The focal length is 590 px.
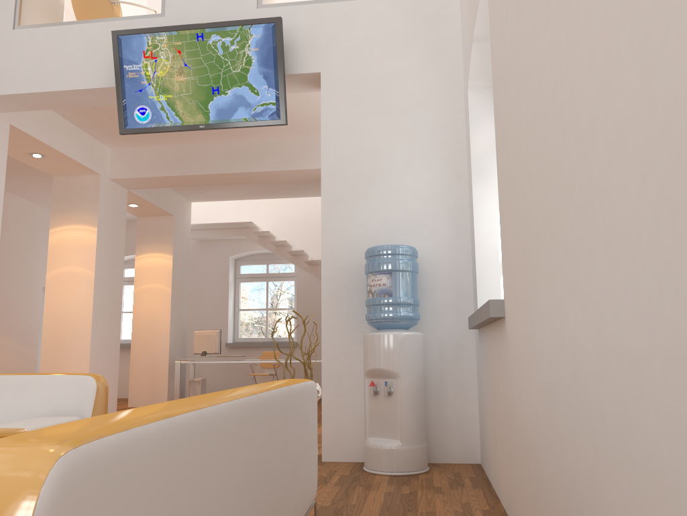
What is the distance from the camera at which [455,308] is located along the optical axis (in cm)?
433

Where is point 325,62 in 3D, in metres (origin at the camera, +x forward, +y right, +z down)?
(4.78, -0.15, -1.56)

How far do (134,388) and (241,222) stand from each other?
3.18 m

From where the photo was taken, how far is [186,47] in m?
4.71

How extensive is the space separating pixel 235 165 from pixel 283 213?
13.1 feet

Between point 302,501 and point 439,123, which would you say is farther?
point 439,123

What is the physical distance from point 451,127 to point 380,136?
0.55m

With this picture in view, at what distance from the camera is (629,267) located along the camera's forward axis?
1073 millimetres

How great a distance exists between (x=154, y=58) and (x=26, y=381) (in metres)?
2.66

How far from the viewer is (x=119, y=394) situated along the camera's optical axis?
36.7 ft

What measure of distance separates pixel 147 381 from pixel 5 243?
10.5ft

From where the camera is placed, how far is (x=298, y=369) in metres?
10.8

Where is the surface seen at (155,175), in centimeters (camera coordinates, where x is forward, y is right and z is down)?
(749, -237, -104)

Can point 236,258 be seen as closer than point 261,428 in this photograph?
No

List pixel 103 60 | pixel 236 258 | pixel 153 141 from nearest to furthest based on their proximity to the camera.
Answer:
1. pixel 103 60
2. pixel 153 141
3. pixel 236 258

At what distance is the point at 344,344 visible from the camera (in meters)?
4.40

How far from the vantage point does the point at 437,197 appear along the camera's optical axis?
448 centimetres

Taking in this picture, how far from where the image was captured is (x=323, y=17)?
484 cm

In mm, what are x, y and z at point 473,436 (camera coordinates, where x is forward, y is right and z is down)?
(4176, 911, 1250)

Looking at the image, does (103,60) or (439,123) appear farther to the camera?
(103,60)

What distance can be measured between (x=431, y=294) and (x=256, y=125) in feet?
6.23

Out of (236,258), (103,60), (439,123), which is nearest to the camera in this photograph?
(439,123)

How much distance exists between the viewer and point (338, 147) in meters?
4.64
